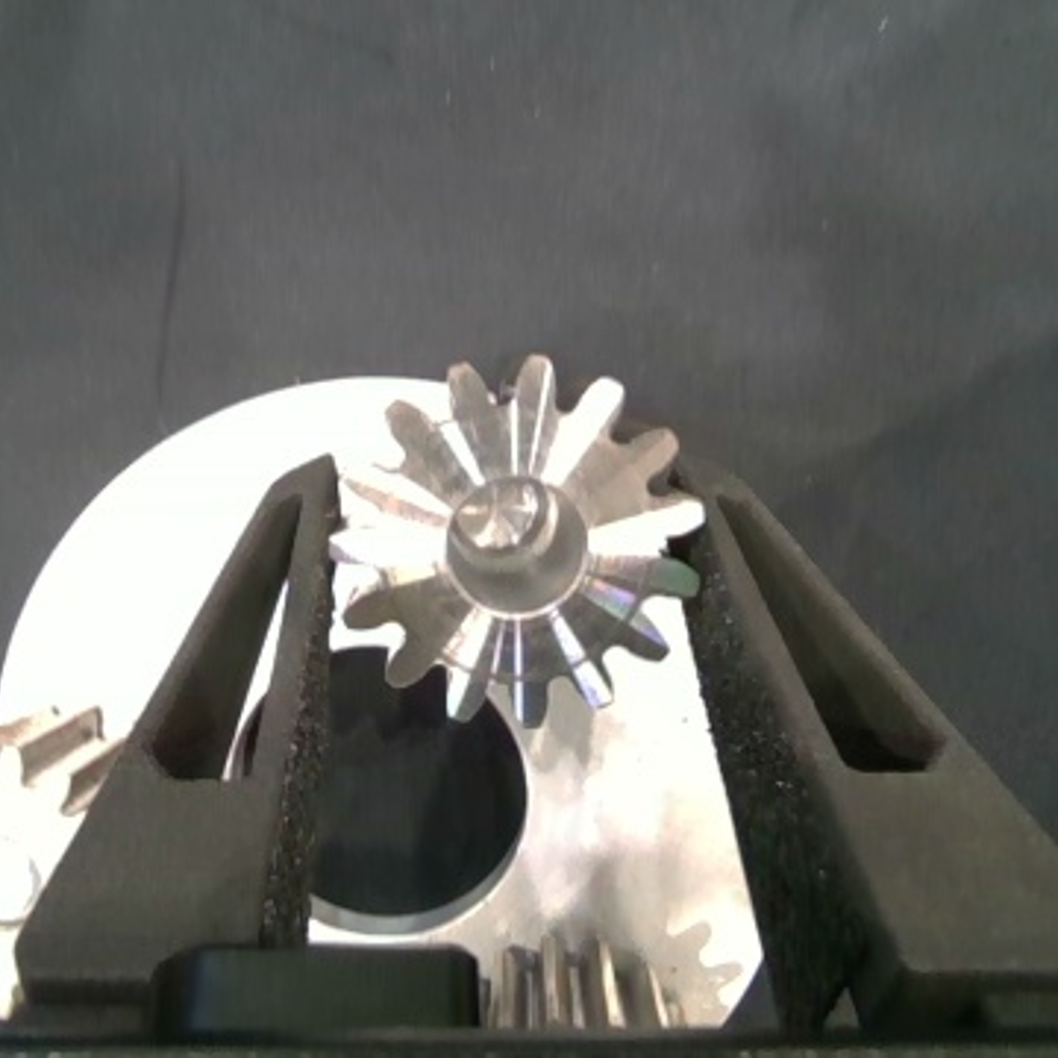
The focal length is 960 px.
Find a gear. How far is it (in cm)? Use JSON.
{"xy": [512, 527], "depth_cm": 10.7}
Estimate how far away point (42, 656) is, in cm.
16.5
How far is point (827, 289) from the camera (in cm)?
15.4
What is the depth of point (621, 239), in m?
0.16
